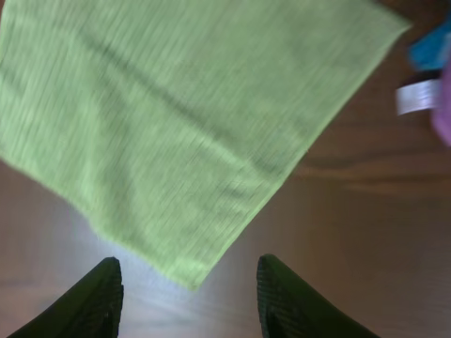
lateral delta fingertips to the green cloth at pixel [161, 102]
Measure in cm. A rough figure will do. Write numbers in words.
left two centimetres
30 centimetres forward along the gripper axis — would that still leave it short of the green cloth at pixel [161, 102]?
no
